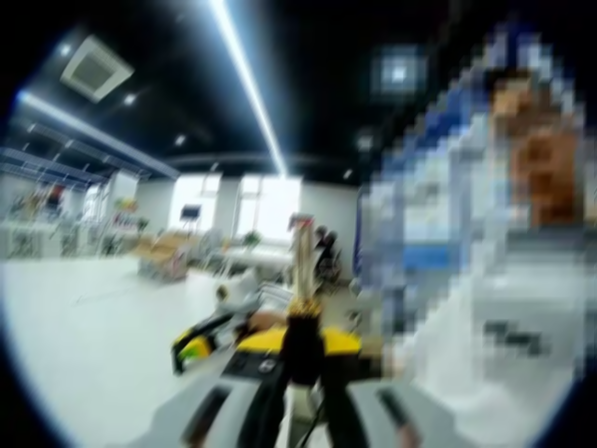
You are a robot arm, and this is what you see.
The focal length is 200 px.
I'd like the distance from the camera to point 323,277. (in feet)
14.1
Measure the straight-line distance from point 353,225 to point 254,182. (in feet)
9.1
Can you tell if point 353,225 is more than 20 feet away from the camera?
Nope
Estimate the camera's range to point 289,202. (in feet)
16.0
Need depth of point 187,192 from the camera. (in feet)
16.3
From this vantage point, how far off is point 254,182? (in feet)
16.2
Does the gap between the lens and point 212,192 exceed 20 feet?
Nope
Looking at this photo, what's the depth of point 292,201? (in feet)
16.0
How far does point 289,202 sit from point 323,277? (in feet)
6.6
